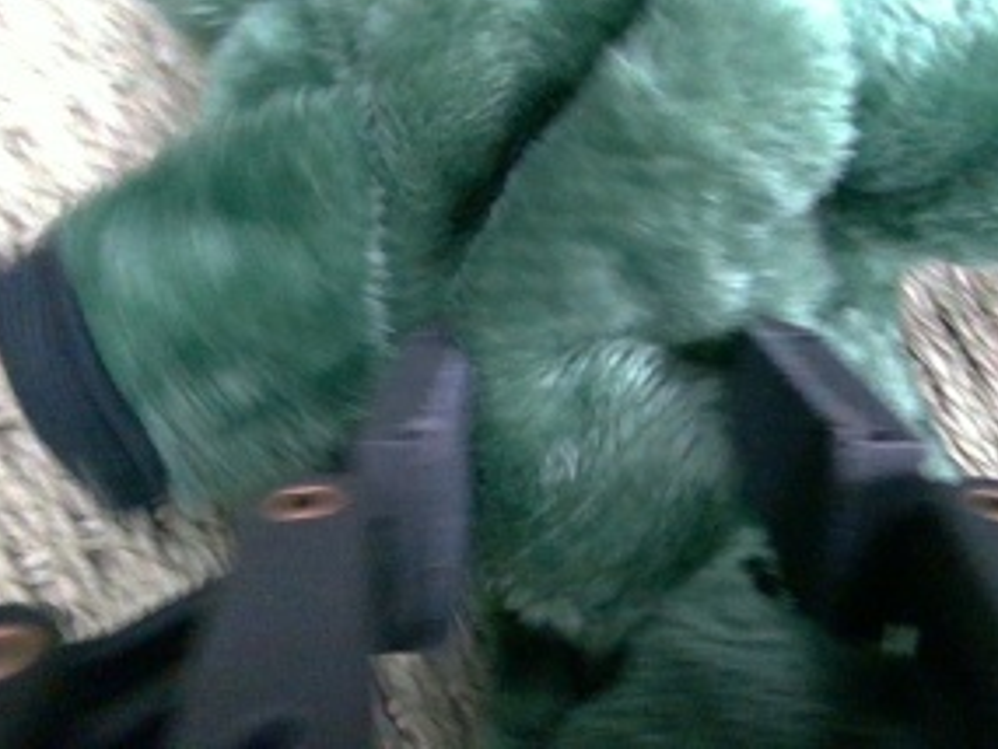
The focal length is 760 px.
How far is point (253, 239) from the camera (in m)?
0.10
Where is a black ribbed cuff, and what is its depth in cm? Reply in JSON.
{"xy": [68, 383], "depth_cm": 9.7}
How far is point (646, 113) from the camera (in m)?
0.08
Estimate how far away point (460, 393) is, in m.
0.09
